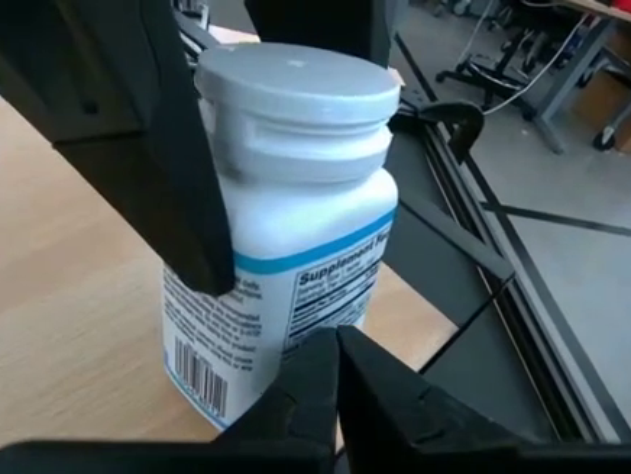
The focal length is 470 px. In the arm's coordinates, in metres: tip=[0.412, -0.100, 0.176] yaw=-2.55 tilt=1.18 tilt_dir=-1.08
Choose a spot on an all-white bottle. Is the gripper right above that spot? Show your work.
All-white bottle: at (285, 219)
Where the gripper would land: (332, 341)
Offset right in the image ≈ -0.019 m
Offset up in the image ≈ 0.000 m
Image right, in the arm's axes = (cos(yaw), sin(yaw)) = (cos(-2.55), sin(-2.55)) = (-0.830, -0.558)
Image up, in the arm's axes = (-sin(yaw), cos(yaw)) = (0.558, -0.830)
Move = offset right * image right + offset up * image up = -0.019 * (-0.830, -0.558) + 0.000 * (0.558, -0.830) = (0.016, 0.011) m
New position = tip + move = (0.412, -0.100) + (0.016, 0.011) = (0.428, -0.089) m
Distance to move = sqrt(0.016^2 + 0.011^2) = 0.019 m
Lined up (within 0.02 m)? 0.019 < 0.02, so yes
